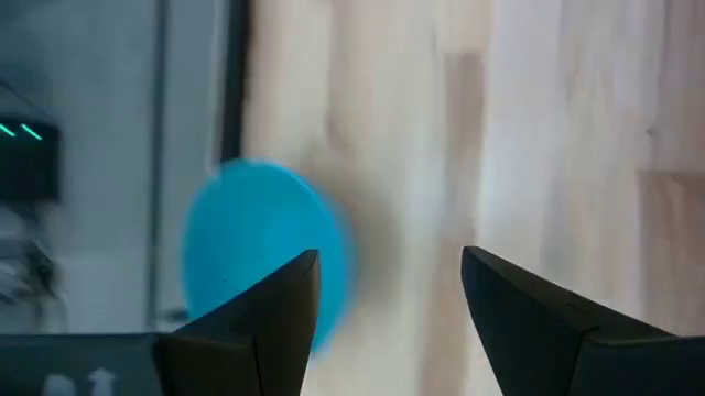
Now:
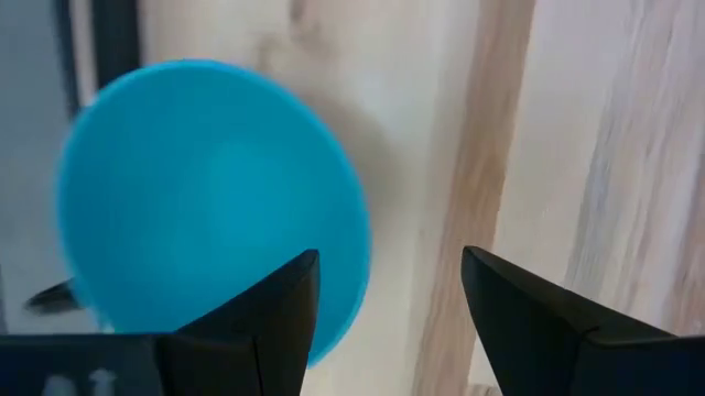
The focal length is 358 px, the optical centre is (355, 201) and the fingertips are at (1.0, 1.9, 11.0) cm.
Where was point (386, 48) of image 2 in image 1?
[386, 147]
